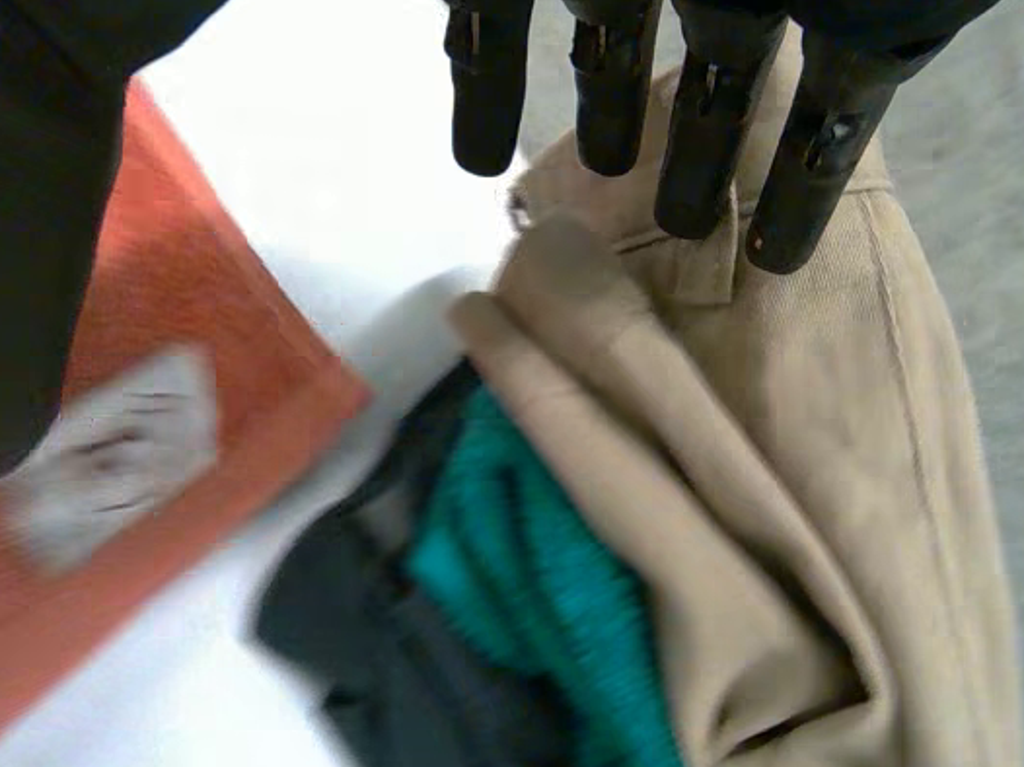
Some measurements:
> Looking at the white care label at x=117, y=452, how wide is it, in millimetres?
roughly 34 mm
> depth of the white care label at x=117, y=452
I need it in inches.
roughly 7.8 in
